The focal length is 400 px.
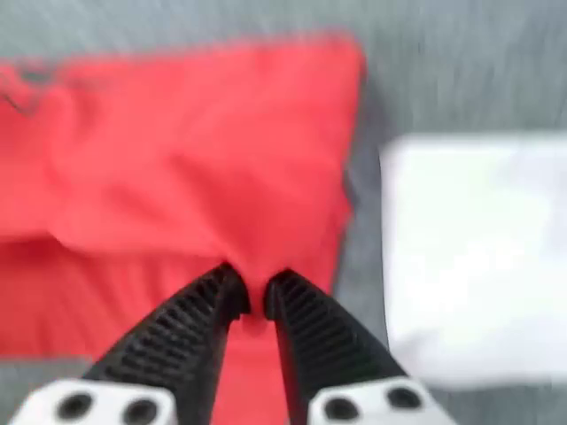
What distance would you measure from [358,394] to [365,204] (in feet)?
0.557

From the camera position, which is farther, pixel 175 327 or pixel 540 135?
pixel 540 135

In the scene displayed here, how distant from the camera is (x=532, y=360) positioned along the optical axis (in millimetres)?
239

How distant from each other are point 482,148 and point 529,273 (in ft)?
0.246

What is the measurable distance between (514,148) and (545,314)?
9.7 cm

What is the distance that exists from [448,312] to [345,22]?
0.178m

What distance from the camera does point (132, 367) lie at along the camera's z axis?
0.084 meters

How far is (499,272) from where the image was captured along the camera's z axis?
0.228 m

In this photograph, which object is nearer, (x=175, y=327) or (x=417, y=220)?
(x=175, y=327)

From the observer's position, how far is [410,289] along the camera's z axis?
0.233m

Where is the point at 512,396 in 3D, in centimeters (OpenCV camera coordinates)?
(14.7, 11.9, 25.2)

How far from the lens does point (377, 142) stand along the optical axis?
0.234 meters

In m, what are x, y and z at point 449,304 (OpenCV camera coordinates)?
(0.100, 0.057, 0.237)

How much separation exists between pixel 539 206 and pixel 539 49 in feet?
0.289

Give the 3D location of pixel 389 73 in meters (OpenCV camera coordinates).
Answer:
(0.063, -0.076, 0.229)

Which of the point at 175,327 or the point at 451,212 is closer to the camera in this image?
the point at 175,327

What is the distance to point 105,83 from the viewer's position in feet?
0.738

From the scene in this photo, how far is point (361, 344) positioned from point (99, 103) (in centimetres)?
19.6

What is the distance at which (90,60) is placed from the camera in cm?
23.2

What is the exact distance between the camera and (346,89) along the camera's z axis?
19.0 cm

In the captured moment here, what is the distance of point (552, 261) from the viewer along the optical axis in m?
0.226
